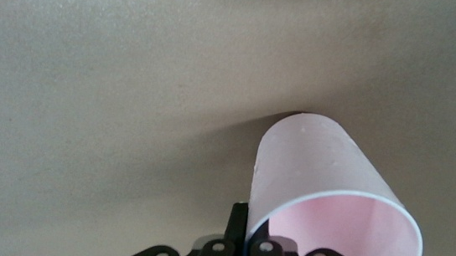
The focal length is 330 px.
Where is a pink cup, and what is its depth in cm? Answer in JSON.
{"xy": [304, 208], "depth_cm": 20.3}
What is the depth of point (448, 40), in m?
0.179
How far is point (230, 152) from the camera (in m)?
0.208
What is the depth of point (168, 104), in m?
0.193
